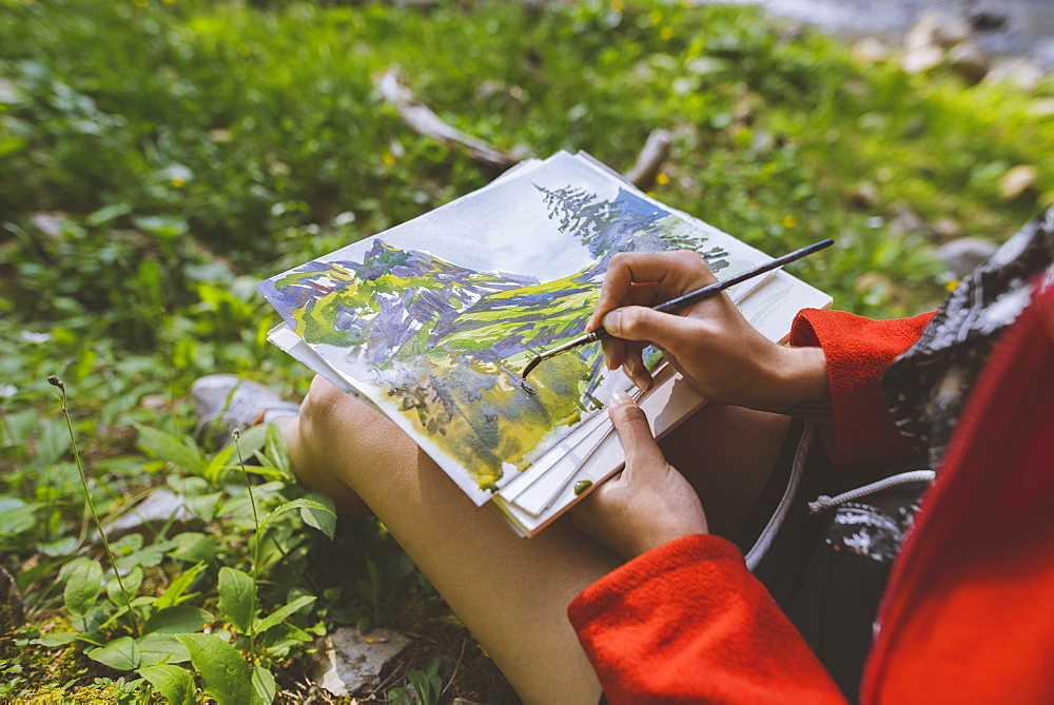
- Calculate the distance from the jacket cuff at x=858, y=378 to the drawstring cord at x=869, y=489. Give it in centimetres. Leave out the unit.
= 6.7
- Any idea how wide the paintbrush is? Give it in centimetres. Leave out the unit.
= 0.6
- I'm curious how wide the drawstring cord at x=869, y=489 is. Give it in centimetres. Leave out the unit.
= 0.5
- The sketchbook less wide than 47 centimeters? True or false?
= True.
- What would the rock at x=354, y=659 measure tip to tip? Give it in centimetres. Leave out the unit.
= 7.7
